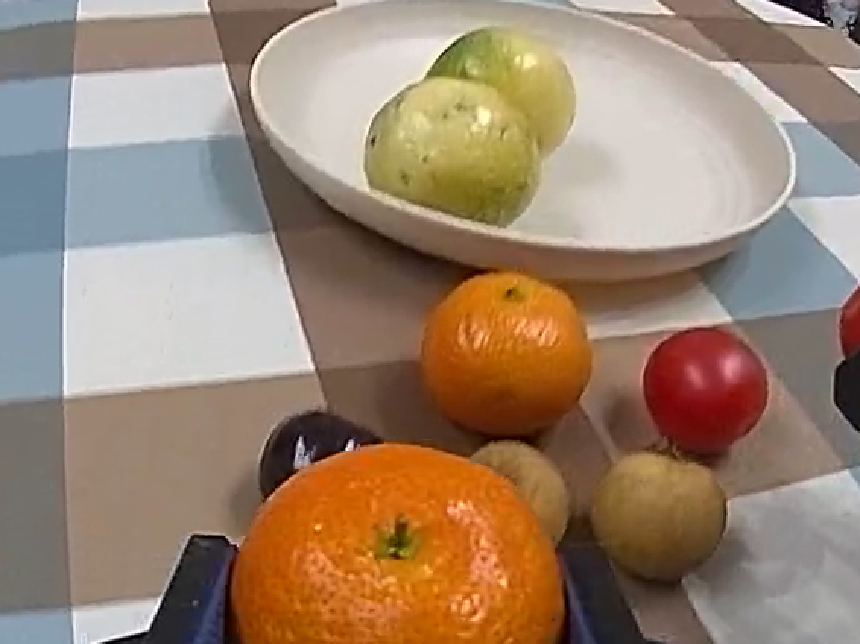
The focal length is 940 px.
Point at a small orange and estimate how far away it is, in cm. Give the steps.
Pixel: (500, 347)
Edge pixels: (421, 354), (590, 354)
Apparent size = 590 - 421 = 169 px
Real size: about 4.0 cm
Depth = focal length * real size / apparent size = 940 * 4.0 / 169 = 22.2 cm
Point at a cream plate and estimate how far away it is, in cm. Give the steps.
Pixel: (669, 167)
Edge pixels: (250, 94), (794, 180)
Apparent size = sqrt((794 - 250)^2 + (180 - 94)^2) = 551 px
Real size: about 19.3 cm
Depth = focal length * real size / apparent size = 940 * 19.3 / 551 = 32.9 cm
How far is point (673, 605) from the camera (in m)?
0.193
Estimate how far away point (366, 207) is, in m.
0.262
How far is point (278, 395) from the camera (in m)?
0.233
